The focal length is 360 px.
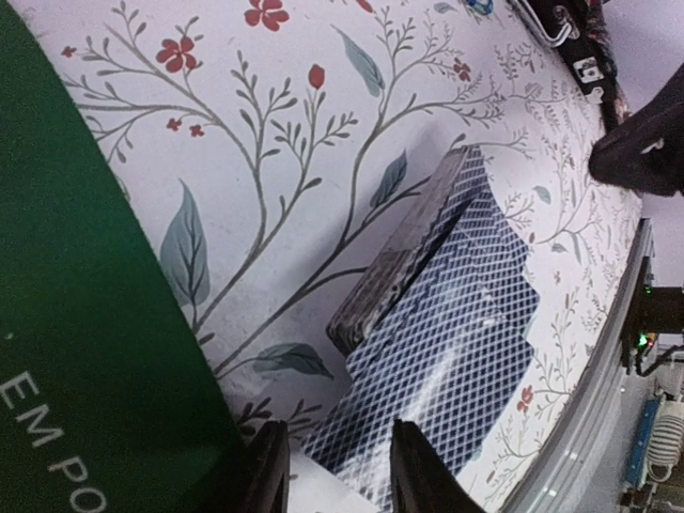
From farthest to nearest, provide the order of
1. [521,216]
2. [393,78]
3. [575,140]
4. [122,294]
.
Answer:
[575,140] → [521,216] → [393,78] → [122,294]

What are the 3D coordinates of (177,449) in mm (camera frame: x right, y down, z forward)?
(-43, 52, 81)

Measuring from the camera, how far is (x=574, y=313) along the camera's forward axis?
0.739ft

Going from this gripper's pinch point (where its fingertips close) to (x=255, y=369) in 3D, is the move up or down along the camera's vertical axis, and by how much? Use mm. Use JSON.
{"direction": "up", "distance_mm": 19}

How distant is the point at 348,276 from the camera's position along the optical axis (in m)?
0.116

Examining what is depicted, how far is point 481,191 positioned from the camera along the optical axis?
12.4 cm

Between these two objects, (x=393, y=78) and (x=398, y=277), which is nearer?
(x=398, y=277)

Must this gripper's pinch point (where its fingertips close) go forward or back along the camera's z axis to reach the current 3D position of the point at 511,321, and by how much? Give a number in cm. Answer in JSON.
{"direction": "forward", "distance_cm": 2.7}

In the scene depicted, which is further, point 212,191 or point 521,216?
point 521,216

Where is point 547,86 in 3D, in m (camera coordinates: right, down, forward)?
(0.159, -0.126, 0.227)

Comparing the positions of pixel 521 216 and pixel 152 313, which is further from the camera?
pixel 521 216

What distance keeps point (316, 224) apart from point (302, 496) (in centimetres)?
9.0

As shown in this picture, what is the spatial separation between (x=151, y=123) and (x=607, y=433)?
1.583 ft

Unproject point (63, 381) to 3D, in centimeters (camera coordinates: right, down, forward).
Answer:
(-6.6, 3.1, 6.6)

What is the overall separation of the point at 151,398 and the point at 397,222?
97 millimetres

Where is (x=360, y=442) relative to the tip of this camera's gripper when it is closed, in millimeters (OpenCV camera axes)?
(6, 4, 2)

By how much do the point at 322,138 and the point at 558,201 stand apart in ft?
0.606

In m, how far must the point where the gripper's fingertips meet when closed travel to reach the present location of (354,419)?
0.006

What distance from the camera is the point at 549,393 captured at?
7.93 inches

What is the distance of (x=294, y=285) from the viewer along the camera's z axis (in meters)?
0.105

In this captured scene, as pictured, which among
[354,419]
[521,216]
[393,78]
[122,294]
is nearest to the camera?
[122,294]

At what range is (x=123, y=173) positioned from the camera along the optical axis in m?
0.080

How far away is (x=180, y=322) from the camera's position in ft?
0.278

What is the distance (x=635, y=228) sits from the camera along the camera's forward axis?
383 mm

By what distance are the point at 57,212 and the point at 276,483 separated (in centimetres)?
8.5

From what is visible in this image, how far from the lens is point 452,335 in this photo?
0.112 meters

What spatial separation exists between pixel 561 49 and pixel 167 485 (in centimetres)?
39.2
